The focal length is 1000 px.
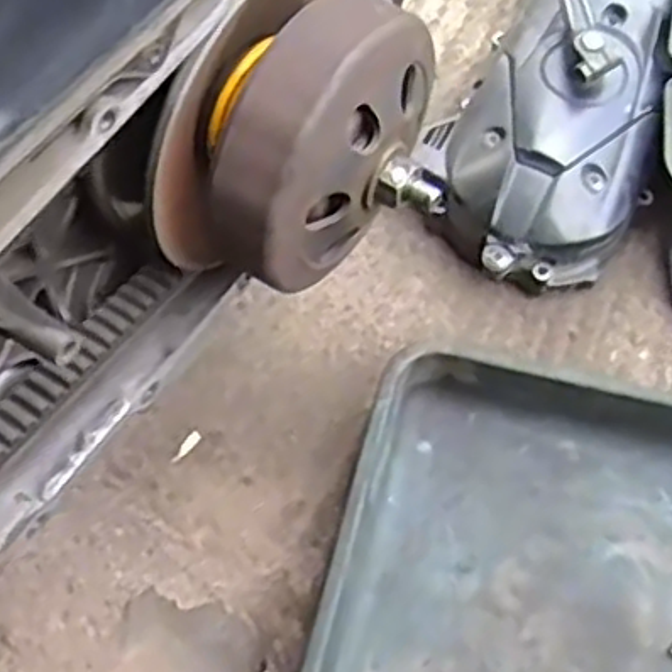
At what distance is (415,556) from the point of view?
0.588 m

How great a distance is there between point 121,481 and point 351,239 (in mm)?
278

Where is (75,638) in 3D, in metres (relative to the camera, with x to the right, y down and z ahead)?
(-0.144, 0.168, 0.586)

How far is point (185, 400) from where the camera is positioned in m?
0.644

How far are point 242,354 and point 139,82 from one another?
0.361 meters

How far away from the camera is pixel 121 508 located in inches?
24.29

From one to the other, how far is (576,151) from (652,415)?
18.8cm

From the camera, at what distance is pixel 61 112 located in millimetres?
279

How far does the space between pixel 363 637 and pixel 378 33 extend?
0.351 metres

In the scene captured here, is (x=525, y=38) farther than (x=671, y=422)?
Yes

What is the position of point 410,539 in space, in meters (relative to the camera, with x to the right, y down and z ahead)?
(0.044, 0.117, 0.592)

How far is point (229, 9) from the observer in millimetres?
329

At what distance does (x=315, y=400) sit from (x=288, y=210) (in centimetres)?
29.8

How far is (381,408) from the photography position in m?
0.588

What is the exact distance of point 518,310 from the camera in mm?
659

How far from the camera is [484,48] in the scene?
0.750 m

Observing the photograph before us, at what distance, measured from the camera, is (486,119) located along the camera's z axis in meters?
0.664

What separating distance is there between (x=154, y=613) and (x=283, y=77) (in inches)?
14.16

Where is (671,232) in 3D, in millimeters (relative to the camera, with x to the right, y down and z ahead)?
(227, -70, 659)

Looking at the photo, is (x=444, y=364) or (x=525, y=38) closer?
(x=444, y=364)
